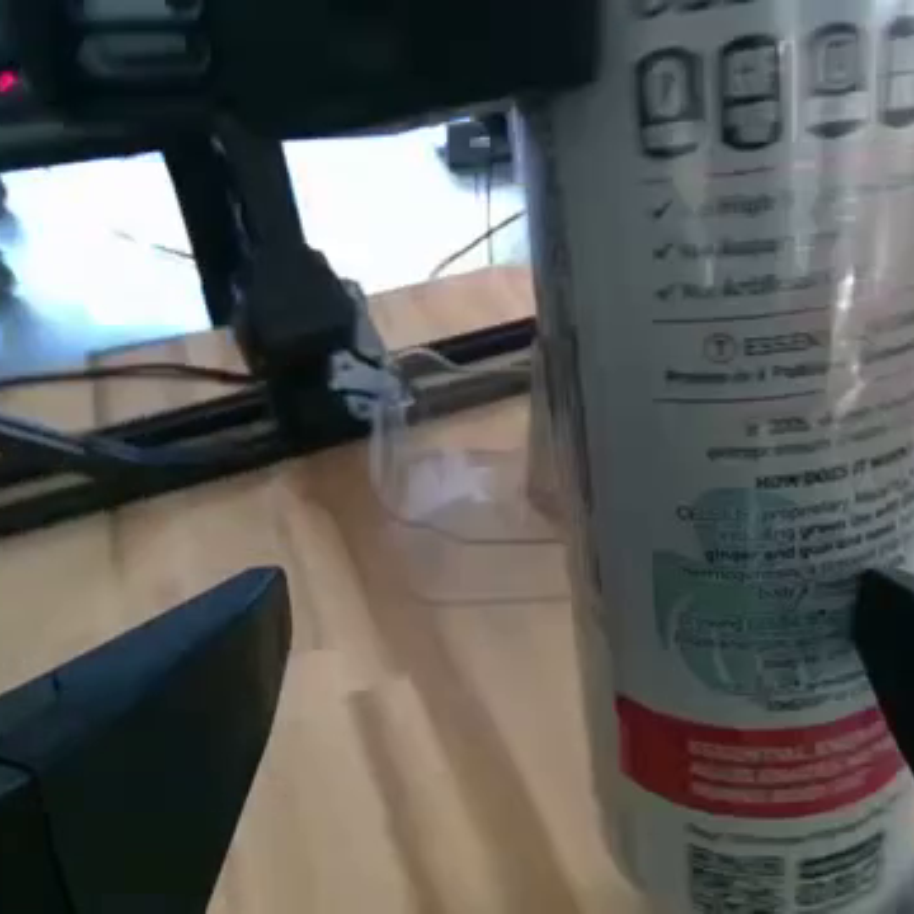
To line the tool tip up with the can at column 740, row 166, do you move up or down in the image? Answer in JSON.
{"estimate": "up"}
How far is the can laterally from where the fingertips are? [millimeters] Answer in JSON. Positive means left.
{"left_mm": -15}
